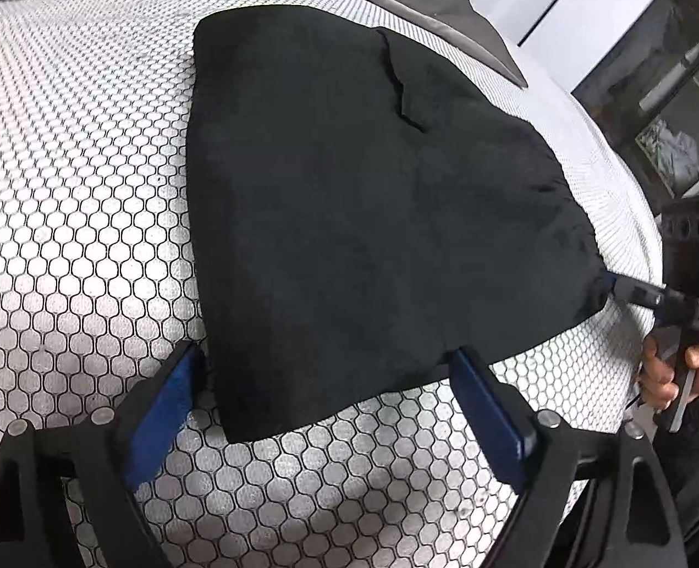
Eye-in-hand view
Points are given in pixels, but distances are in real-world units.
[request] Give an estimate of the distance between the spot at [56, 417] and the spot at [322, 456]. Reply in plain English.
[reply] Approximately 112 mm.
[request] Estimate how far from the lens the spot at [113, 140] is. Reply in plain English.
[reply] That's 146 mm.
[request] Ranking the spot at [322, 456] and the spot at [460, 270] by distance from the camera, which comes out farther? Reply in plain English.
[reply] My answer is the spot at [460, 270].
[request] What distance is the spot at [424, 495] from the camera at? Reply in plain English.
[reply] Its depth is about 141 mm.
[request] Measure how far the spot at [221, 324] and the spot at [128, 20] are from each other. Reply in plain English.
[reply] I get 324 mm.
